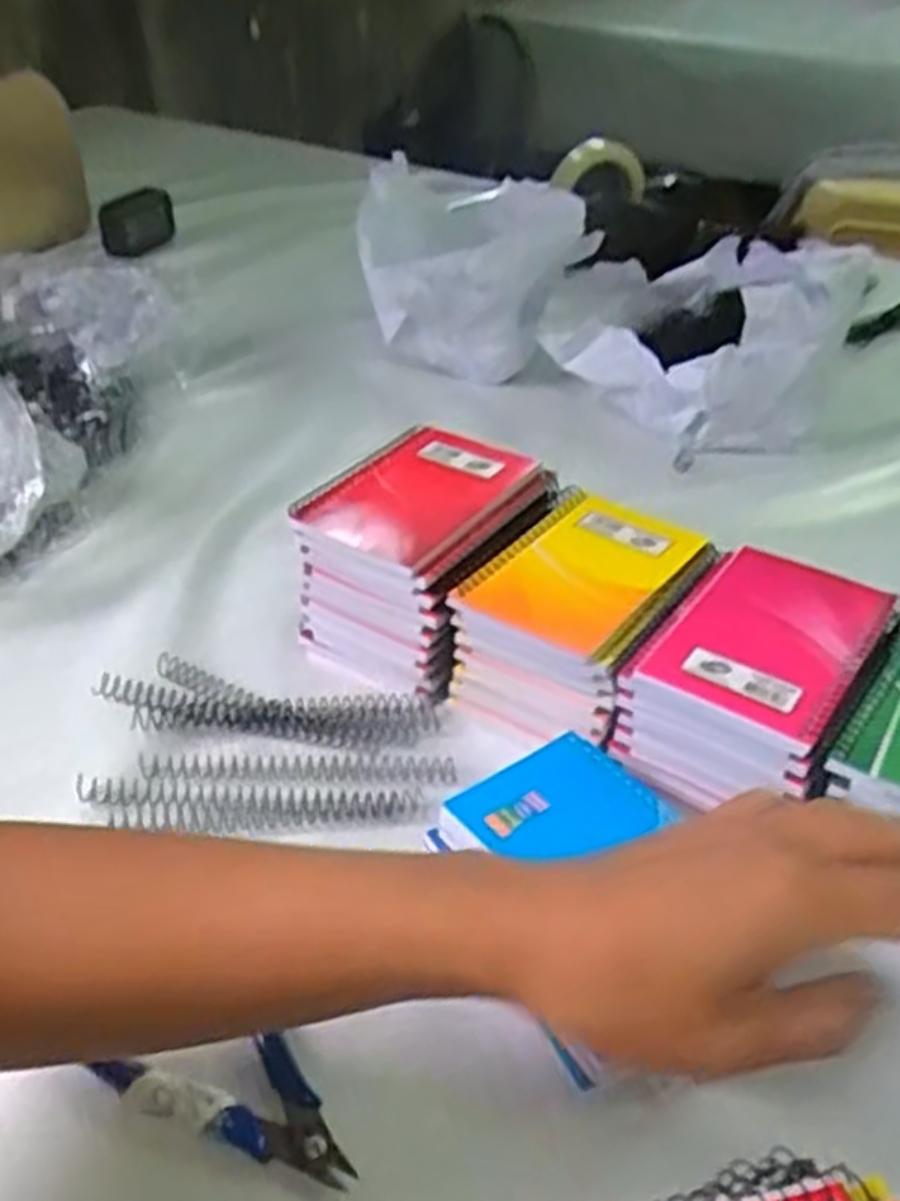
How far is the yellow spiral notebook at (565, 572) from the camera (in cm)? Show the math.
Endpoints: (455, 624), (711, 545)
Physical size ≈ 13.9 cm
Size in the image = √((711 − 455)² + (624 − 545)²) = 268 px
Focal length ≈ 1030 px
Distance = focal length × physical size ÷ size in the image = 1030 × 13.9 ÷ 268 = 53.4 cm
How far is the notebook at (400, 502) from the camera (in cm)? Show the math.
Endpoints: (289, 518), (541, 468)
Physical size ≈ 14.2 cm
Size in the image = √((541 − 289)² + (518 − 468)²) = 257 px
Distance = focal length × physical size ÷ size in the image = 1030 × 14.2 ÷ 257 = 56.9 cm
